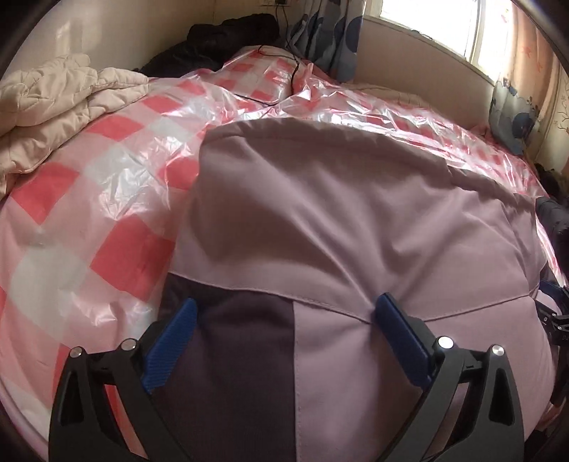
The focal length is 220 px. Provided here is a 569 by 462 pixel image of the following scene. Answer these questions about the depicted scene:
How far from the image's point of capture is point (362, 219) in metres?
0.128

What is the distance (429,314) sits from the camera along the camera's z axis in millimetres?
105

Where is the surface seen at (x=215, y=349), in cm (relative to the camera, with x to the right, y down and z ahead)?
(-3.5, 5.6, 9.5)

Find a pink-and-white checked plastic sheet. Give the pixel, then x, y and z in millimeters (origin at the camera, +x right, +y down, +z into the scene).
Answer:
(107, 220), at (-125, -12, 115)

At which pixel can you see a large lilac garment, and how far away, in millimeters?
(338,213), 127 millimeters

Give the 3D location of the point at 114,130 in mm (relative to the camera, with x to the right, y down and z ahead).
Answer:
(-173, -108, 150)

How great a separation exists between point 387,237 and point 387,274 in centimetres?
2.4

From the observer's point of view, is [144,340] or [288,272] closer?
[144,340]

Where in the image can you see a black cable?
[293, 75]

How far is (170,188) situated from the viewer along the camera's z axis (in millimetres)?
175

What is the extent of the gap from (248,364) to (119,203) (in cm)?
14.3

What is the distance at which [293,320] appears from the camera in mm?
97

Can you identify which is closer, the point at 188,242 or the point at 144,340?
the point at 144,340

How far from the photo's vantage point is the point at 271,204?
0.385ft

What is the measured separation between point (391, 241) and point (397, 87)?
3.569 feet

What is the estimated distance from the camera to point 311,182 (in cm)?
13.6

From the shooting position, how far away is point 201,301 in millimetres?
110

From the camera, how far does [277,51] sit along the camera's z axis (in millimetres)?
566

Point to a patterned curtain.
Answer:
[327, 36]

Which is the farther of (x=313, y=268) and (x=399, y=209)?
(x=399, y=209)

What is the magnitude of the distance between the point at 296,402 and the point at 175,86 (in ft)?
1.416

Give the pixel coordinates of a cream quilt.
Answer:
(53,103)
